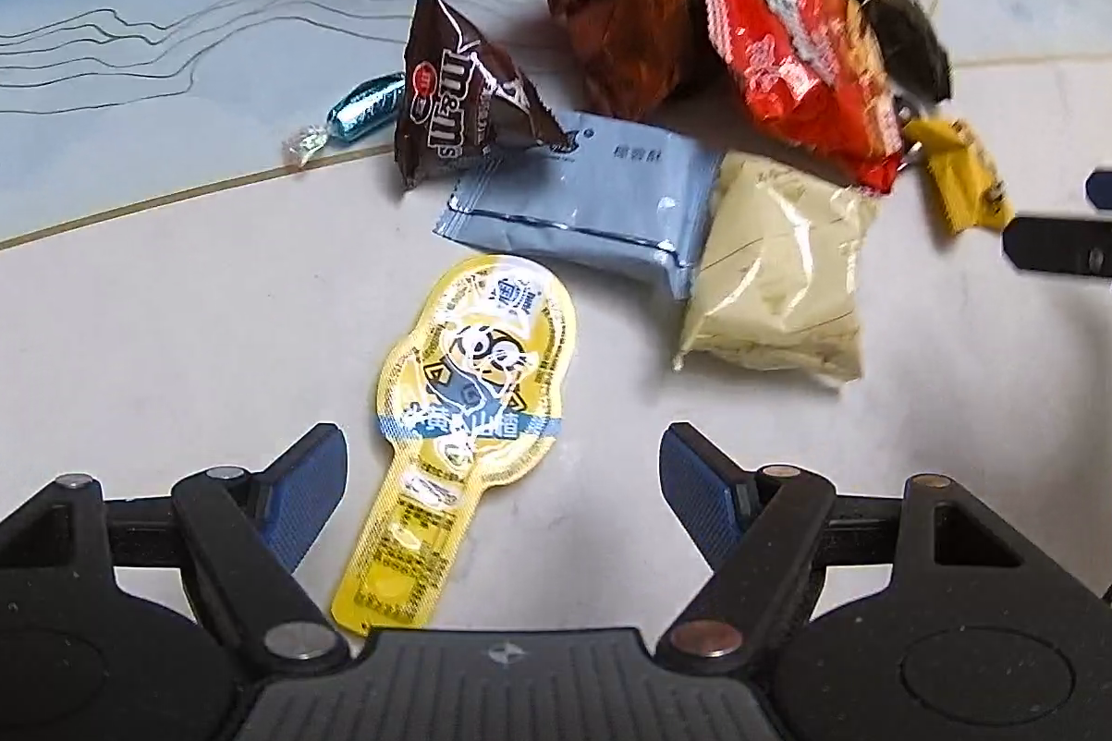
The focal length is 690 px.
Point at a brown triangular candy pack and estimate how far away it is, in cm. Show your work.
Pixel: (457, 99)
Endpoints: (448, 4), (485, 159)
Size in pixels = √((485 - 448)² + (159 - 4)²) = 159 px
True size ≈ 5.2 cm
Distance = focal length · true size / size in pixels = 690 · 5.2 / 159 = 22.6 cm
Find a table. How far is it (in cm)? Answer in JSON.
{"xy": [141, 321], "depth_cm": 20.8}
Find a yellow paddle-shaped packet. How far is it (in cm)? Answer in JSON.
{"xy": [461, 405], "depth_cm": 19.7}
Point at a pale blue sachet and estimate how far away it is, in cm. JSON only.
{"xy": [587, 201], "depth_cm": 22.1}
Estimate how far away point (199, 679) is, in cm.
5.1
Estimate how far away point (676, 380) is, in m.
0.216
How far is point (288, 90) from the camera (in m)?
0.252
